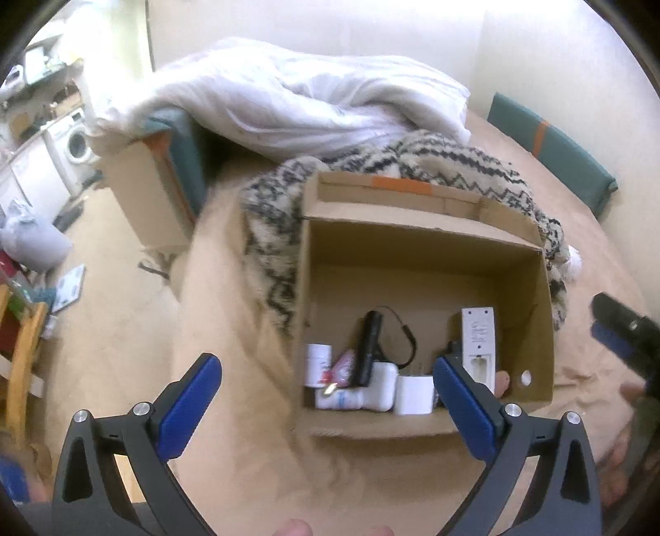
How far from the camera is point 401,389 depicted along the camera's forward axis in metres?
0.24

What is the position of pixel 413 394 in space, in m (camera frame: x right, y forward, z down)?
(0.089, 0.236, 0.119)

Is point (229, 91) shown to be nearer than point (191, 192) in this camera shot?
Yes

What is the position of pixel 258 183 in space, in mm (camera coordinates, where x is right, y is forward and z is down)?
(-130, 441, -182)

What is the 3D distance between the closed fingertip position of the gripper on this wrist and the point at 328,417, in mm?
132

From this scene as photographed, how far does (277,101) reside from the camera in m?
0.39

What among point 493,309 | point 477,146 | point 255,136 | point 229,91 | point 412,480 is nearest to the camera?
point 412,480

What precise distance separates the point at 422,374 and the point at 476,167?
0.41 meters

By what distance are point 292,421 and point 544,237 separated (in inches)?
13.42

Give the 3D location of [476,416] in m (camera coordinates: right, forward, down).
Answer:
(0.050, 0.067, 0.046)

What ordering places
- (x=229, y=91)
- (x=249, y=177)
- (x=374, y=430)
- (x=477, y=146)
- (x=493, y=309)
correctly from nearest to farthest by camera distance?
(x=374, y=430), (x=493, y=309), (x=229, y=91), (x=249, y=177), (x=477, y=146)

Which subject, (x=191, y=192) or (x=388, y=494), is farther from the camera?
(x=191, y=192)

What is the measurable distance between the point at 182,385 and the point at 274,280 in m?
0.24

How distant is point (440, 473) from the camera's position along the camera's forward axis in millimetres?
209

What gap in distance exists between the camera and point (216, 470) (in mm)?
205

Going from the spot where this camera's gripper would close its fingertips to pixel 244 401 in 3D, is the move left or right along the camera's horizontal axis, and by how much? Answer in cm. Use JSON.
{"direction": "left", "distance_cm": 9.5}

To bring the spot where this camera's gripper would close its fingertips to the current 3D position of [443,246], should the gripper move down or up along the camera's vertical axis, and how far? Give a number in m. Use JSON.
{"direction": "up", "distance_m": 0.071}

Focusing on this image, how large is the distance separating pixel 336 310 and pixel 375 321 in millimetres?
50

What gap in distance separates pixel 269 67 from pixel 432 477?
1224 millimetres

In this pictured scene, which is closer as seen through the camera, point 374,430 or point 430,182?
point 374,430

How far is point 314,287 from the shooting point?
0.31 metres

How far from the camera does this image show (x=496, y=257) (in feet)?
0.85

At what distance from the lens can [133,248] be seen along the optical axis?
1018 millimetres

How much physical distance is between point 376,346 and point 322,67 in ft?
3.46

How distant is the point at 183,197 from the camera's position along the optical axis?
0.42m

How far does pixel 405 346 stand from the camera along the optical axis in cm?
29.0

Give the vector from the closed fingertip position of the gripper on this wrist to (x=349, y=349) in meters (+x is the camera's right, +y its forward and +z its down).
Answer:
(0.025, 0.158, 0.045)
